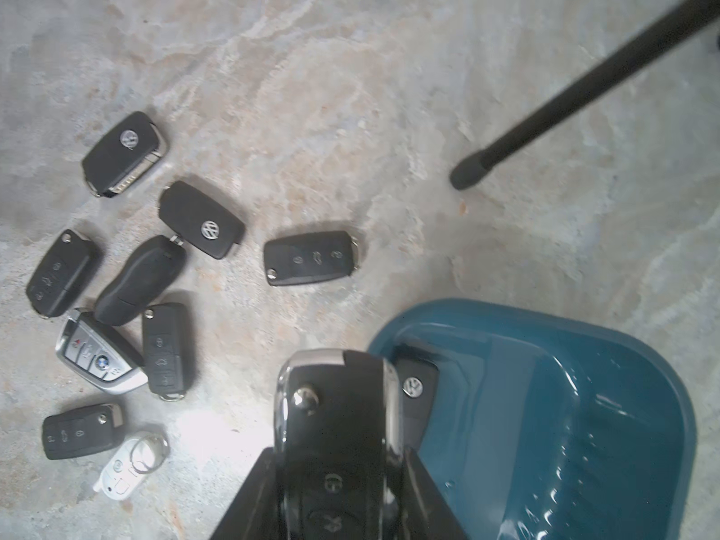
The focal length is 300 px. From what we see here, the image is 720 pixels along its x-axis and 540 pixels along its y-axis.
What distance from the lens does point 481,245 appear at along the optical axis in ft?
0.759

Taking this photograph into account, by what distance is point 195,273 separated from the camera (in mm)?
235

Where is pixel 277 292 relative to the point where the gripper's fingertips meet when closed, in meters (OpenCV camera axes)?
(-0.058, -0.038, 0.141)

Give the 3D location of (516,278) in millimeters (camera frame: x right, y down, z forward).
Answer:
(112, 6, 230)

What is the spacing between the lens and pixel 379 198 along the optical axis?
0.234 m

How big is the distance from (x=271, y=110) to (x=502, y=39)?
0.582ft

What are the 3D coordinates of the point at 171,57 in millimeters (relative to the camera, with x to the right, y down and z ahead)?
(-155, -161, 242)

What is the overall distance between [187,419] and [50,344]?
0.449 ft

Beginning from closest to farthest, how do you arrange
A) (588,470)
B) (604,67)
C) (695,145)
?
(604,67), (588,470), (695,145)

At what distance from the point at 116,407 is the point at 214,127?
0.737 ft

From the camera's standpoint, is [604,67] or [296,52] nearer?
[604,67]

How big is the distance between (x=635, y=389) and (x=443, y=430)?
113mm

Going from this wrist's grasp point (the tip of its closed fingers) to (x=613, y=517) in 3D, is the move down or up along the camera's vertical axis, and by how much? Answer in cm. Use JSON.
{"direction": "down", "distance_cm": 8.2}

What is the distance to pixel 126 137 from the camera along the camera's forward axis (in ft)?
0.728

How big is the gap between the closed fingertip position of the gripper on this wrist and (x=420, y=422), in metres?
0.131

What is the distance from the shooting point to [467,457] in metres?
0.223

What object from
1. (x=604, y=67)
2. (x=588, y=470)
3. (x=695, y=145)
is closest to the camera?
(x=604, y=67)

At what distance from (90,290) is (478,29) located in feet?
1.182

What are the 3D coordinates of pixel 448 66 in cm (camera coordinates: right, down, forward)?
(6.4, -14.0, 23.8)

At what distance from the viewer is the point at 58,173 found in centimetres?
24.1

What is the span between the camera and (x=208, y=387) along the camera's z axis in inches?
9.10

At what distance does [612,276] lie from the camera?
229 mm

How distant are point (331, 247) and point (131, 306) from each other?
0.520 feet

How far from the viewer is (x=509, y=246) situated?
0.231 metres

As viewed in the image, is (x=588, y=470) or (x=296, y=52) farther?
(x=296, y=52)

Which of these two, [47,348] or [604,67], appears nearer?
[604,67]

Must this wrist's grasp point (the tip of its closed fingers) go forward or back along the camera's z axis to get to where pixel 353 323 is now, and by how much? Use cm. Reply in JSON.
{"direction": "forward", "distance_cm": 13.8}
